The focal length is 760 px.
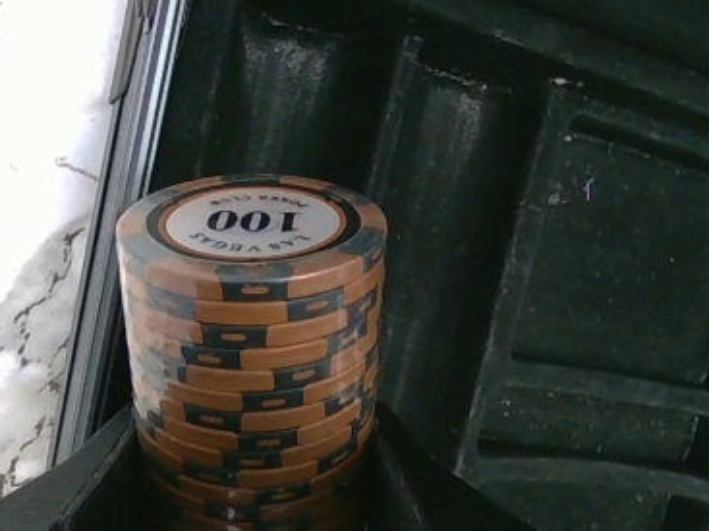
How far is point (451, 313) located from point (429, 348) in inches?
0.45

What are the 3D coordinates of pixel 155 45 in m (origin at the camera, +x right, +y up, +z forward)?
(-0.035, 0.039, 0.135)

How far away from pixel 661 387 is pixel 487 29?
5.23 inches

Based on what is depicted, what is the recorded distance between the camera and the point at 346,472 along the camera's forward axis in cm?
11.8

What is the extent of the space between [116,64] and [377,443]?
10.2 centimetres

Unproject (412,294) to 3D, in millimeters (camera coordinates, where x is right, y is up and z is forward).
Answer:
(15, -8, 210)

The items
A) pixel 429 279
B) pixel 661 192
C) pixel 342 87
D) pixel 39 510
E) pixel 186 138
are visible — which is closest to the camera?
pixel 39 510

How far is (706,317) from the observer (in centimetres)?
25.7

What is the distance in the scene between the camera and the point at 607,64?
18.7cm

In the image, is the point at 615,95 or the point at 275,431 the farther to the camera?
the point at 615,95

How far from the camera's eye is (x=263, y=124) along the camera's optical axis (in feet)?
0.603

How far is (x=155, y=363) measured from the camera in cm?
10.6

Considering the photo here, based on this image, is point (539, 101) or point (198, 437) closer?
point (198, 437)

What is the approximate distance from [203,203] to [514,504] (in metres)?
0.165

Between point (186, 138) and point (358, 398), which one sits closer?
point (358, 398)

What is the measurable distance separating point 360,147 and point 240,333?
3.74 inches

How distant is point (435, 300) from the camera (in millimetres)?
210

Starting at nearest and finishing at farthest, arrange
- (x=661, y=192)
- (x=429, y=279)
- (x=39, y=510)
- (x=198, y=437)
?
(x=39, y=510) → (x=198, y=437) → (x=429, y=279) → (x=661, y=192)

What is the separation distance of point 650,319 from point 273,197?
0.168m

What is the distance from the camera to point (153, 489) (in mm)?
118

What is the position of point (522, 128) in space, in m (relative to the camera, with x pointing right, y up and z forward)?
(0.044, 0.036, 0.205)

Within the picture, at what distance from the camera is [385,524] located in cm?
10.7

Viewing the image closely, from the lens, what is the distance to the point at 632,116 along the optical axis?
212mm
